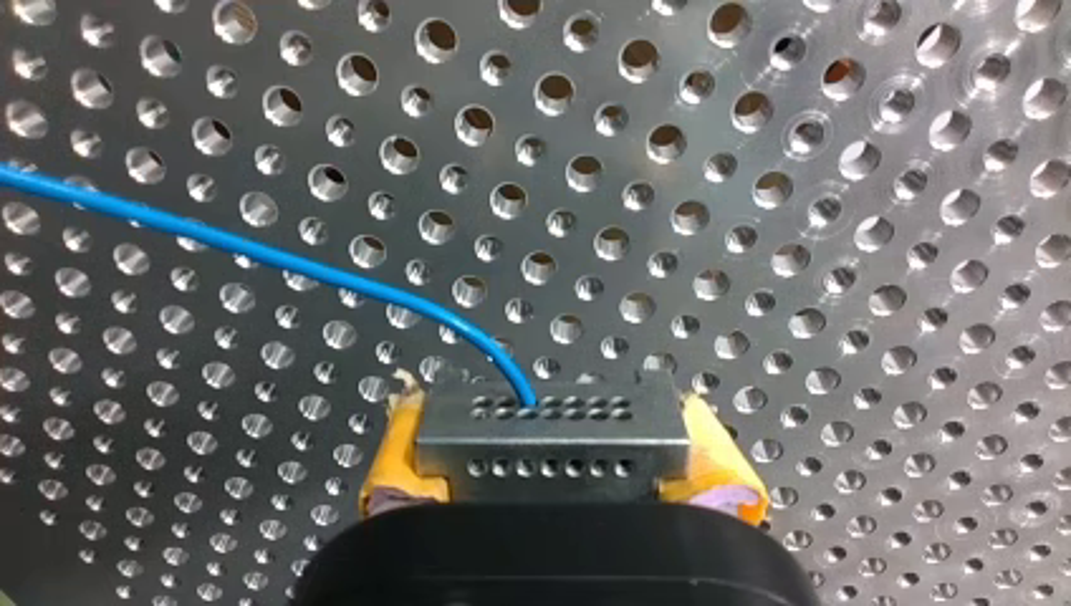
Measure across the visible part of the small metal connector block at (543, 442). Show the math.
True span: about 3.8 cm
Edges: (416, 449), (686, 435)
Span in the image = sqrt((686 - 416)^2 + (449 - 435)^2) = 270 px
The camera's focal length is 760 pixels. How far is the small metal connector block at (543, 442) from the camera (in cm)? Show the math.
Depth = focal length * true span / span in the image = 760 * 3.8 / 270 = 10.7 cm
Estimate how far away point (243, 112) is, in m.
0.18
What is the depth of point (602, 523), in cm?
8.1
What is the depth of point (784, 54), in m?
0.17
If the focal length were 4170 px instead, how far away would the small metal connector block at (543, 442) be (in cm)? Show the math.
Depth = focal length * true span / span in the image = 4170 * 3.8 / 270 = 58.7 cm
